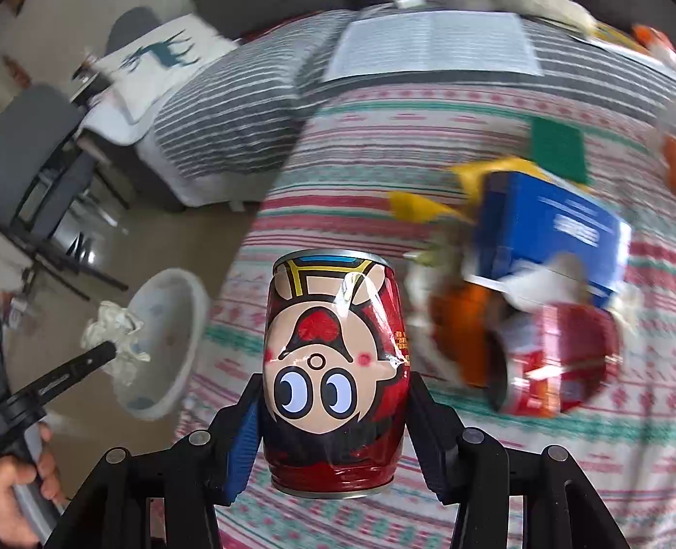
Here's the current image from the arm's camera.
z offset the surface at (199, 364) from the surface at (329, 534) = 104 millimetres.
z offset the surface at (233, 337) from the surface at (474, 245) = 79 millimetres.
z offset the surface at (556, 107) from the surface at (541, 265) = 105 millimetres.
